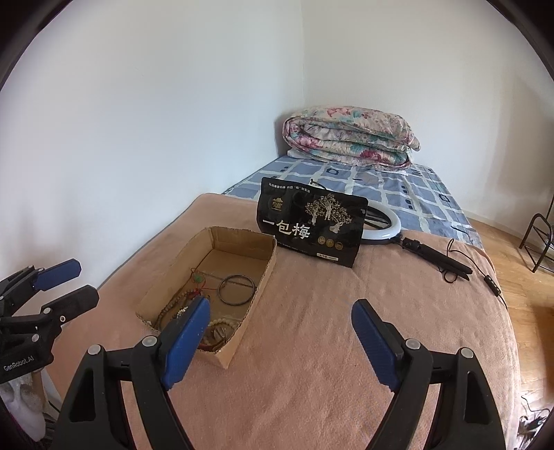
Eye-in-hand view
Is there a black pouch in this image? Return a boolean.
true
